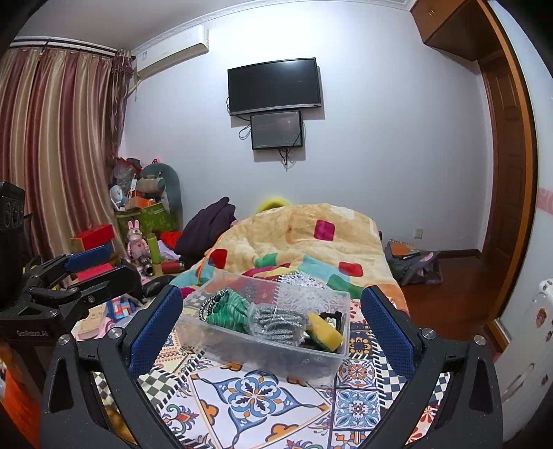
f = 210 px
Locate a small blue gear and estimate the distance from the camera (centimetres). There isn't a small blue gear in this view.
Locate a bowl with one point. I can't find the bowl in this picture.
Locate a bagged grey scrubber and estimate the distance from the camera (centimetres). <276, 323>, 25.8 cm
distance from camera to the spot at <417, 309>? 106.3 cm
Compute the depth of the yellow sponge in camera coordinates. 25.0 cm
